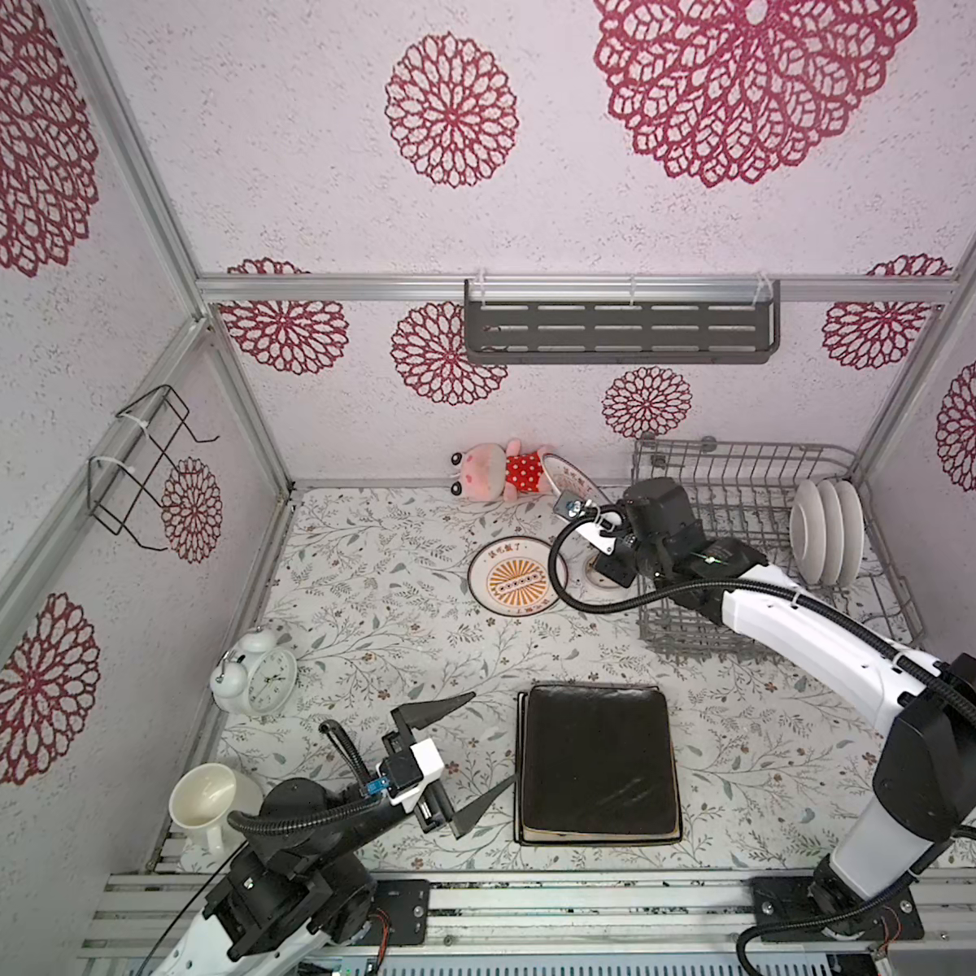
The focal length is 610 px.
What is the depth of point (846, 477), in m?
1.190
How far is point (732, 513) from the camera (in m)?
1.187
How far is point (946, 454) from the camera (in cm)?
102.6
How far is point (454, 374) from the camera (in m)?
1.093
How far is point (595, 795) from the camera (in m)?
0.801
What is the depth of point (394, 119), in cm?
78.6
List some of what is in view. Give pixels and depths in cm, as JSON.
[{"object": "white alarm clock", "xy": [259, 677], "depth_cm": 87.2}]
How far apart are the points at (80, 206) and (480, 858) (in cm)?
95.5
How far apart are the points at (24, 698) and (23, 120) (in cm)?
62.3
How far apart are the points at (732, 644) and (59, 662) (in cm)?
92.0
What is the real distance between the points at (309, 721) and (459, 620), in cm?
27.9
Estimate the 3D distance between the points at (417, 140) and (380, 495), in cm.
62.6
